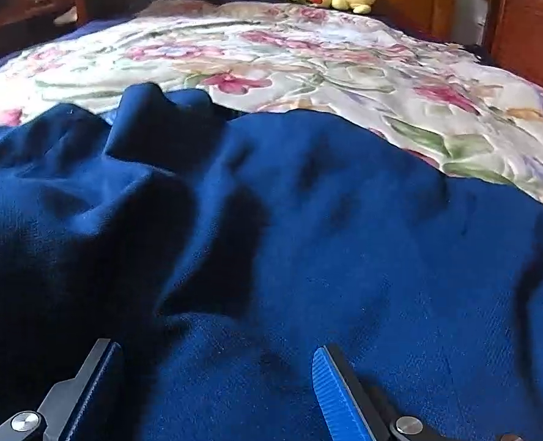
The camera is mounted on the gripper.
Input: I want to know how far the spot at pixel (358, 403) is from the camera. (in inches) Digits only.
Output: 3.3
Input: What's the as-the-crow-flies distance from the spot at pixel (414, 119) to the spot at pixel (528, 166)? (in inches) Digits only.
Output: 6.6
Input: Which is at a greater distance from the camera, the spot at pixel (433, 21) or the spot at pixel (414, 119)?
Output: spot at pixel (433, 21)
Input: If I'm looking through this camera, how far away is the spot at pixel (436, 152)? (in inches) Digits only.
Output: 15.4
Input: Tell me by how much the spot at pixel (528, 166) is farther from the camera than the spot at pixel (48, 410). (in inches) Digits only.
Output: 13.9
